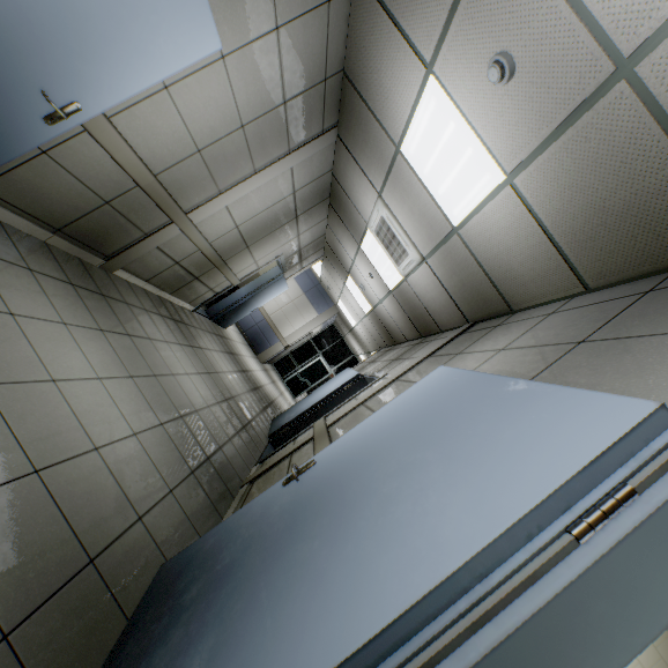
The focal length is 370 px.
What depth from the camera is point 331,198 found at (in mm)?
6451

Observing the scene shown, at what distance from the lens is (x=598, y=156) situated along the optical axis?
198 cm

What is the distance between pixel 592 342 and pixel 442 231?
2344 mm

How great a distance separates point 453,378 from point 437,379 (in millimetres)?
154

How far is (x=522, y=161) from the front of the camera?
245 centimetres

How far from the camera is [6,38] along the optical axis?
1790mm

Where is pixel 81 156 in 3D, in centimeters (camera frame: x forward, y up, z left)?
(284, 136, 193)

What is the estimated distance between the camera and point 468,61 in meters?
2.34

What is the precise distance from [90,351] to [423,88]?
11.0 ft

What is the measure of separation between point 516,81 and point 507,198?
81 cm

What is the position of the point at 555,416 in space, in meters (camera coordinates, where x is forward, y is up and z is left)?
(1.16, -0.26, -0.70)

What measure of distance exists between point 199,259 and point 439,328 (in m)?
3.82

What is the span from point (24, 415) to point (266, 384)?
9081 mm

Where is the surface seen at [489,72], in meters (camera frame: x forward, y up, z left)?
(2.16, 1.56, -0.93)

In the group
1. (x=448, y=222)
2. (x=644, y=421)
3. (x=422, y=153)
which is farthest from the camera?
(x=448, y=222)

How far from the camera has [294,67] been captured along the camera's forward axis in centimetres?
329

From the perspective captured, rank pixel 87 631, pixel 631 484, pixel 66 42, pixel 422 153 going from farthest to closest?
pixel 422 153 → pixel 66 42 → pixel 87 631 → pixel 631 484

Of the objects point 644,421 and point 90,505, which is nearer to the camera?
point 644,421

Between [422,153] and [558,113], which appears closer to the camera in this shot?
[558,113]

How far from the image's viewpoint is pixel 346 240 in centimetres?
720

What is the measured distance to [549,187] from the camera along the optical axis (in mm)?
2373

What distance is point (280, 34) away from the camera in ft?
9.48

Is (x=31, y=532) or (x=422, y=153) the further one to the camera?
(x=422, y=153)
